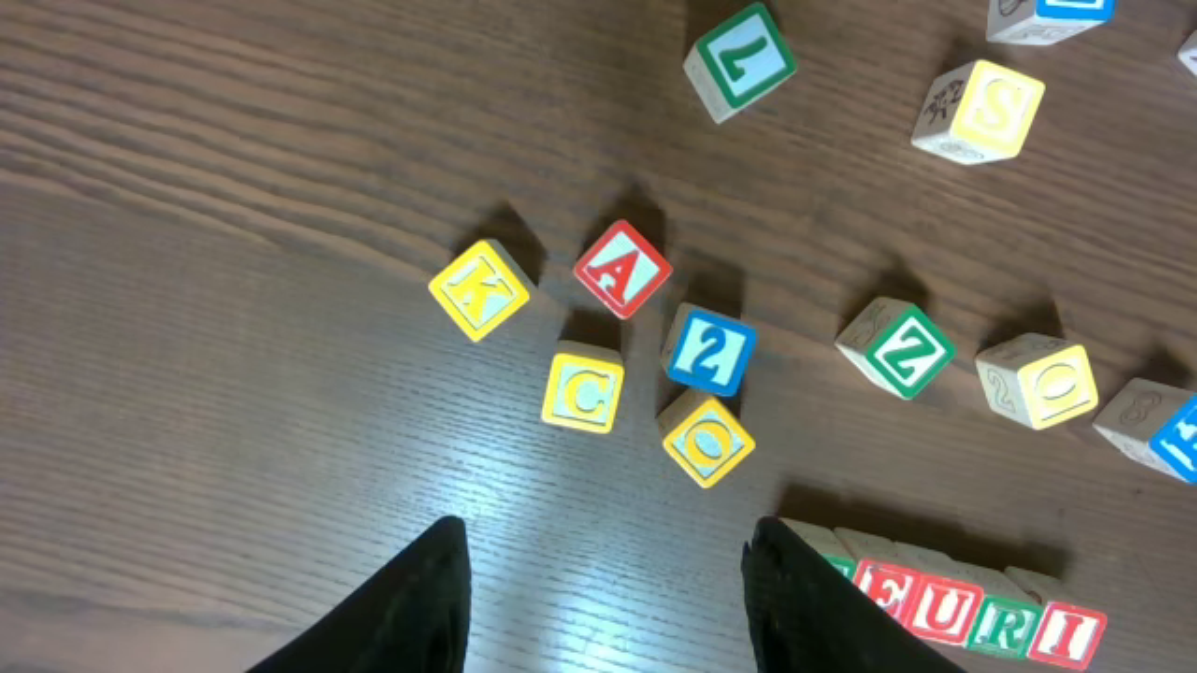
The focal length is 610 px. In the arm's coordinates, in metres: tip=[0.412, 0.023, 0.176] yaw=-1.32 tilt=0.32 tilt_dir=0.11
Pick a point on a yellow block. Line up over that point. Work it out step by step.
Yellow block: pixel (584, 389)
Spot straight below the gripper: (583, 368)
Offset right in the picture ≈ 0.000 m
Offset up in the picture ≈ -0.009 m
Picture right, in the arm's axes = (cos(yaw), sin(yaw)) = (cos(-1.32), sin(-1.32)) = (0.248, -0.969)
Picture up, in the arm's axes = (-sin(yaw), cos(yaw)) = (0.969, 0.248)
Move = offset right * picture right + offset up * picture up = 0.000 * (0.248, -0.969) + (-0.009) * (0.969, 0.248) = (-0.009, -0.002) m
Goal = tip + move = (0.412, 0.023) + (-0.009, -0.002) = (0.403, 0.021) m
Distance to move = sqrt((-0.009)^2 + (-0.002)^2) = 0.009 m
Lined up before moving (within 0.02 m)? 0.009 < 0.02, so yes
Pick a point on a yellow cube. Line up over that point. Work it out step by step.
Yellow cube: pixel (479, 286)
Spot straight below the gripper: (583, 368)
Offset right in the picture ≈ -0.041 m
Offset up in the picture ≈ 0.032 m
Picture right, in the arm's axes = (cos(yaw), sin(yaw)) = (cos(-1.32), sin(-1.32)) = (0.248, -0.969)
Picture up, in the arm's axes = (-sin(yaw), cos(yaw)) = (0.969, 0.248)
Move = offset right * picture right + offset up * picture up = -0.041 * (0.248, -0.969) + 0.032 * (0.969, 0.248) = (0.021, 0.048) m
Goal = tip + move = (0.412, 0.023) + (0.021, 0.048) = (0.433, 0.071) m
Distance to move = sqrt(0.021^2 + 0.048^2) = 0.052 m
Lined up before moving (within 0.02 m)? 0.052 >= 0.02, so no
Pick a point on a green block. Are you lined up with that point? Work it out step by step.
Green block: pixel (1007, 617)
Spot straight below the gripper: (583, 368)
Offset right in the picture ≈ 0.192 m
Offset up in the picture ≈ -0.114 m
Picture right, in the arm's axes = (cos(yaw), sin(yaw)) = (cos(-1.32), sin(-1.32)) = (0.248, -0.969)
Picture up, in the arm's axes = (-sin(yaw), cos(yaw)) = (0.969, 0.248)
Move = offset right * picture right + offset up * picture up = 0.192 * (0.248, -0.969) + (-0.114) * (0.969, 0.248) = (-0.063, -0.214) m
Goal = tip + move = (0.412, 0.023) + (-0.063, -0.214) = (0.349, -0.191) m
Distance to move = sqrt((-0.063)^2 + (-0.214)^2) = 0.223 m
Lined up (within 0.02 m)? 0.223 >= 0.02, so no
